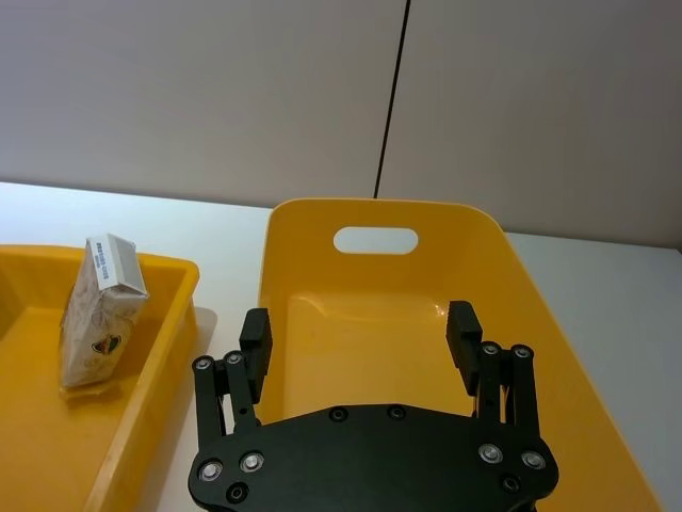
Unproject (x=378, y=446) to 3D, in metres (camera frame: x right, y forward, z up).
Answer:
(0.009, 0.105, -0.048)

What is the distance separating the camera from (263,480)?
99mm

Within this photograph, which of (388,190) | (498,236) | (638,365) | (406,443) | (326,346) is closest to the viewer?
(406,443)

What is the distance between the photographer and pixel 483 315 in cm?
39.2

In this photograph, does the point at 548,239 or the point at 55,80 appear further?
the point at 548,239

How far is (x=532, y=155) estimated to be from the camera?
49.8 centimetres

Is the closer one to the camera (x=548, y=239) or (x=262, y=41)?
(x=262, y=41)

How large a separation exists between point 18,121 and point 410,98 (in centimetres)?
45.6

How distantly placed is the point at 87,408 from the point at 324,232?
24.1 cm

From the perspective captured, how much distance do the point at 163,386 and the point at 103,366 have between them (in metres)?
0.055

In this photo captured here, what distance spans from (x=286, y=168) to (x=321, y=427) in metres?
0.446

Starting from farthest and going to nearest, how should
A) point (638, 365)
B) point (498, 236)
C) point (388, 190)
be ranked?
point (388, 190)
point (638, 365)
point (498, 236)

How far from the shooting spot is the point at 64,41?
428 mm

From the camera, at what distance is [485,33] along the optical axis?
1.350 feet

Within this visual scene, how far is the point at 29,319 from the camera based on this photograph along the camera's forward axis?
377mm

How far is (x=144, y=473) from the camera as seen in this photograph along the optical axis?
0.291 metres

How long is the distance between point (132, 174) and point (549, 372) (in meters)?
0.515

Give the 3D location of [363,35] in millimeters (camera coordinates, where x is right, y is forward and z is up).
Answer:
(22, 420, 222)

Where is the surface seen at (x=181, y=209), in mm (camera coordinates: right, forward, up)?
(-203, 528, 58)

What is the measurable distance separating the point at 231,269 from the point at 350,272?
135 millimetres

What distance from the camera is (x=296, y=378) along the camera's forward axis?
1.220ft

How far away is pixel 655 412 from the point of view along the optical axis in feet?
1.288

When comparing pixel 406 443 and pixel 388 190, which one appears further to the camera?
pixel 388 190
